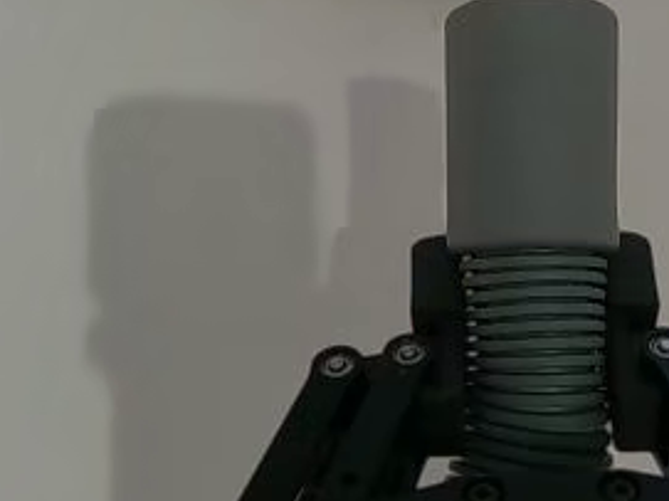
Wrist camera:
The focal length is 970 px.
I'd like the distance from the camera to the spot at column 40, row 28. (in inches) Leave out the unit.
10.0
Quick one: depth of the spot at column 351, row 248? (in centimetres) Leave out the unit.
26.3
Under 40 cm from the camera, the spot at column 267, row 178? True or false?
True.
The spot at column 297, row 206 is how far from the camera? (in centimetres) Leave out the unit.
25.9
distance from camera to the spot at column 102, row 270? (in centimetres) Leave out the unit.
23.9
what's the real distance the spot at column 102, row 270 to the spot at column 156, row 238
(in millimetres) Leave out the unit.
14
